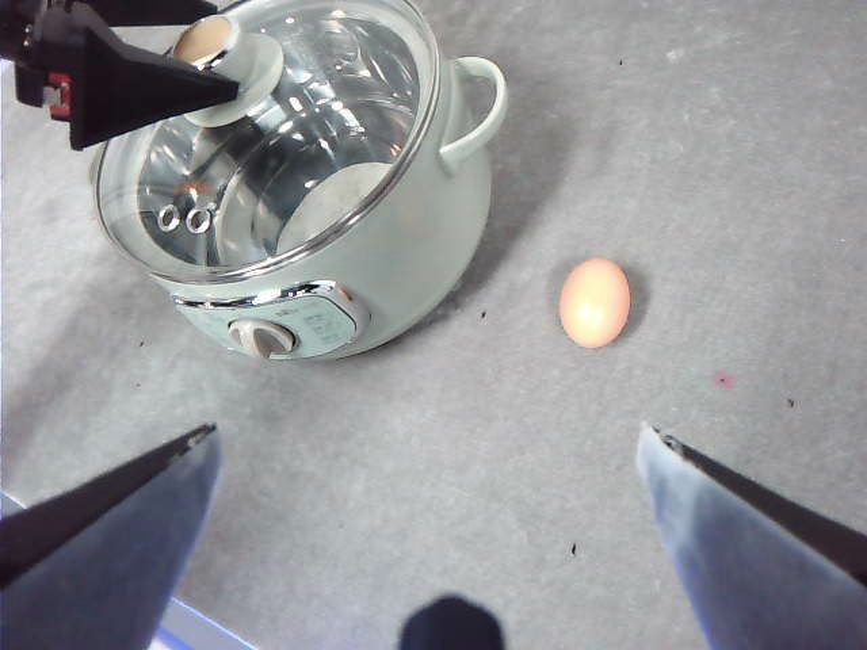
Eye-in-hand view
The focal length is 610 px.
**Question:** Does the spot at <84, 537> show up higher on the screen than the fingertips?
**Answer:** No.

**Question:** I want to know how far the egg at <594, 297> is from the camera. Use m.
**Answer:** 0.373 m or so.

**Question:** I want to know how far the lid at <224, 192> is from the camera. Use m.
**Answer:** 0.461 m or so.

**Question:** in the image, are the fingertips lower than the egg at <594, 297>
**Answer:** Yes.

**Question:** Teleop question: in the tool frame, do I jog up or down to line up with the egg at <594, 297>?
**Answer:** The gripper should go down.

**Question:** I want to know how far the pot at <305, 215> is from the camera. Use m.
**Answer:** 0.497 m or so.

